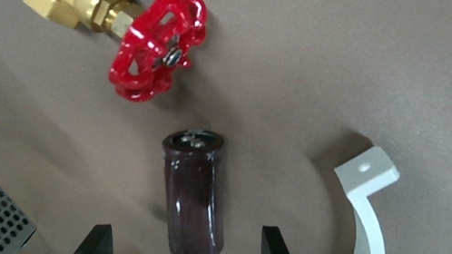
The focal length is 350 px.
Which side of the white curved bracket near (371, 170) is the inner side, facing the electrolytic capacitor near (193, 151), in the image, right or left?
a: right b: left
b: left
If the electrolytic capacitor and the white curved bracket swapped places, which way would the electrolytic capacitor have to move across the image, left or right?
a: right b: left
a: right
